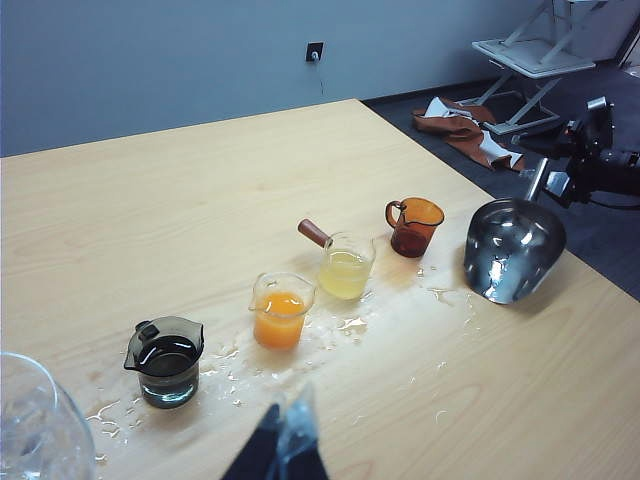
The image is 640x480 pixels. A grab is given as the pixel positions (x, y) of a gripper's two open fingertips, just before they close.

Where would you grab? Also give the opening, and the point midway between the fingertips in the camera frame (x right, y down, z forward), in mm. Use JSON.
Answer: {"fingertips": [[317, 279], [379, 262]], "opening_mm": 90, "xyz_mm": [26, 36, 558]}

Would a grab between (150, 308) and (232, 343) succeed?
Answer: No

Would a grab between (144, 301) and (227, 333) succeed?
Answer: No

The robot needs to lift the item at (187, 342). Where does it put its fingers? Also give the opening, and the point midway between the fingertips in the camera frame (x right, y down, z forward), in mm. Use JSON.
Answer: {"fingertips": [[115, 371], [216, 353]], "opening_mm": 84, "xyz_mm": [-141, 106, 401]}

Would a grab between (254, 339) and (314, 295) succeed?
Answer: Yes

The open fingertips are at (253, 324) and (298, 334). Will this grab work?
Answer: No

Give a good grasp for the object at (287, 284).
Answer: [[241, 305], [317, 317]]

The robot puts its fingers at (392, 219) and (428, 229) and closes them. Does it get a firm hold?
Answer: No

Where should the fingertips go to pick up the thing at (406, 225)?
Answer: [[381, 222], [447, 235]]

